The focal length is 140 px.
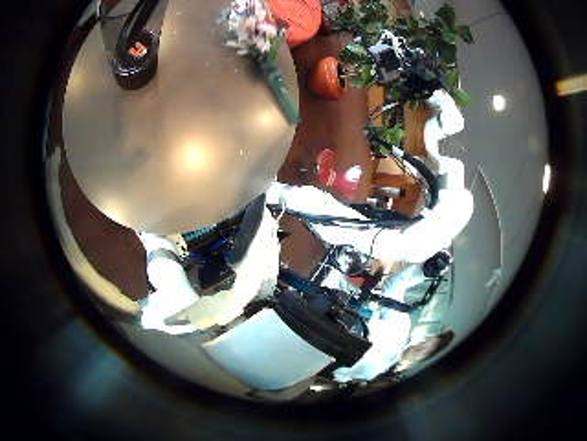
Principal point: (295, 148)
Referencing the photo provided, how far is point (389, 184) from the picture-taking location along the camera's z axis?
6951mm

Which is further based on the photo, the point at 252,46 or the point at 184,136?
the point at 252,46

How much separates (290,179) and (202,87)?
159.7 cm

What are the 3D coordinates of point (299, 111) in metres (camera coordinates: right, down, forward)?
(0.058, -0.539, 1.930)

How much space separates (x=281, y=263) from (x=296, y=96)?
0.908 metres

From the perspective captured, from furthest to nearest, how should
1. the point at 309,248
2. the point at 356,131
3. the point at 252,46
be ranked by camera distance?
the point at 356,131 > the point at 309,248 > the point at 252,46

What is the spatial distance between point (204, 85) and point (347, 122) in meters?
3.626

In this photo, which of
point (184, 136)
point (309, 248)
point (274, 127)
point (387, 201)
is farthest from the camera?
point (387, 201)

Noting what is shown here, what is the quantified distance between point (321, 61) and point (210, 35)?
5.904 feet

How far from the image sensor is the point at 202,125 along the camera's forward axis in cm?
33.2

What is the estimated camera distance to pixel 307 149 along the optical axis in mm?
2082

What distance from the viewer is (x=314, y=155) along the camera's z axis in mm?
2240

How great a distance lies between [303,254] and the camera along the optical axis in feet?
6.886

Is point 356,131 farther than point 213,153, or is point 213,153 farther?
point 356,131

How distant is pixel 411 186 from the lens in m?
5.997

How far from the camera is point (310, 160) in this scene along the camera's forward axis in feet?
7.094

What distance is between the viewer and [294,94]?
0.632m

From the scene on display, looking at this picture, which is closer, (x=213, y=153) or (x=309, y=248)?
(x=213, y=153)

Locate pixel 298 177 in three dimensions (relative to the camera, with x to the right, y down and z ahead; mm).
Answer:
(32, 391, 1916)

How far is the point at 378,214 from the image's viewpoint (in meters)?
2.139

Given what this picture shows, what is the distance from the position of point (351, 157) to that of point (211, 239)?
3886 millimetres

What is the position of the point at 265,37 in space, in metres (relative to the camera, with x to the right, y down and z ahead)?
(-0.102, -0.371, 0.376)

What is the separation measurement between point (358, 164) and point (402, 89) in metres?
4.610
